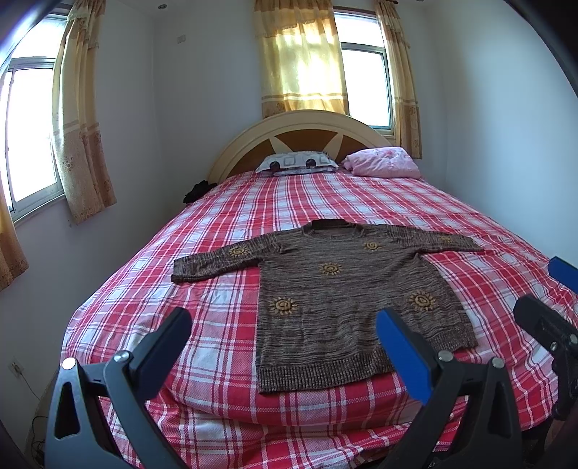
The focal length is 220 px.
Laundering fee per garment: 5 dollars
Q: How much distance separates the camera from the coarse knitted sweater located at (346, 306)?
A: 38 cm
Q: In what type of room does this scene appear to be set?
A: A bedroom
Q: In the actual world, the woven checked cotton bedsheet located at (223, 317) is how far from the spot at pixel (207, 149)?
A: 198 cm
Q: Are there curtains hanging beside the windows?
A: Yes, curtains hang beside the windows.
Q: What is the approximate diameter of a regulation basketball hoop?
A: A regulation basketball hoop is approximately 46 centimetres (18 inches) in diameter.
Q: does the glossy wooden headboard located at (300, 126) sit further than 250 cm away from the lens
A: No
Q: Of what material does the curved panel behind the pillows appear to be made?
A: Wood
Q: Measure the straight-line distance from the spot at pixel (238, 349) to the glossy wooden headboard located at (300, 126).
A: 190 cm
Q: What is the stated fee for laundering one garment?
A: The stated fee is 5 dollars per garment.
